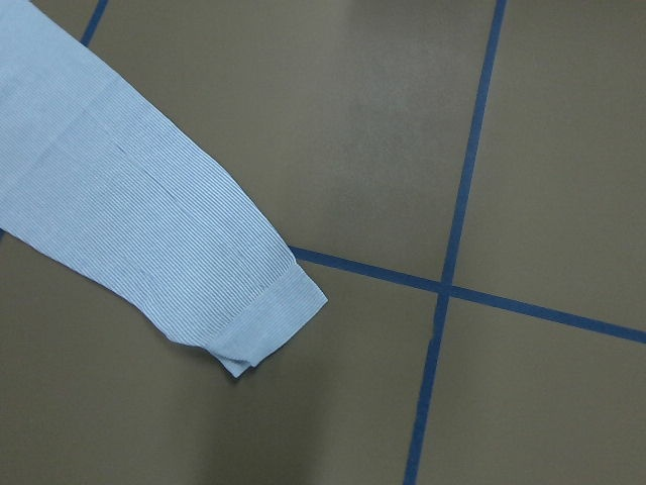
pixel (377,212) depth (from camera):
42.6 cm.
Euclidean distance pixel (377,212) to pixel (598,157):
21.6 cm.
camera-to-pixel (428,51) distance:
46.6 cm.
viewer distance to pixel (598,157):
43.8 cm.
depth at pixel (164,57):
46.7 cm.
